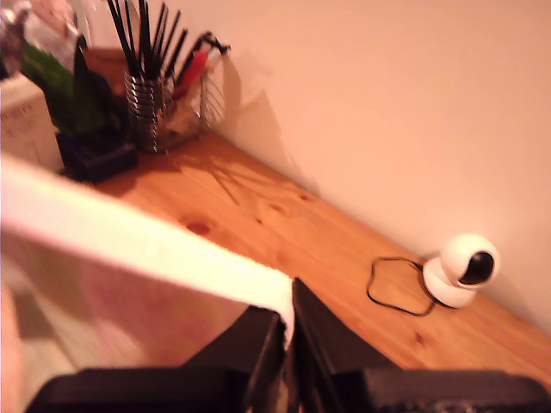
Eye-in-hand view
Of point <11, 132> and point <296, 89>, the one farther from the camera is point <296, 89>.
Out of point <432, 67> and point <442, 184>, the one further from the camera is point <442, 184>.
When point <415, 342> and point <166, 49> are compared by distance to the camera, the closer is point <415, 342>.
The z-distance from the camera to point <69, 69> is 24 inches.
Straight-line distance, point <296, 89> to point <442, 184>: 11 inches.
